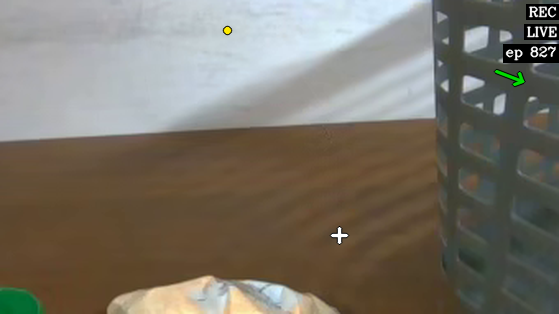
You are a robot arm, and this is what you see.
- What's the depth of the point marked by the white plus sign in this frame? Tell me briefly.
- Approximately 17 inches.
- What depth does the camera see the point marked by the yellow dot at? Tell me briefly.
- Around 23 inches.
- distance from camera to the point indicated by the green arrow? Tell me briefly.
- About 8 inches from the camera.
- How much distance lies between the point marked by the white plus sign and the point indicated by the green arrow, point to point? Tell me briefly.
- Roughly 10 inches.
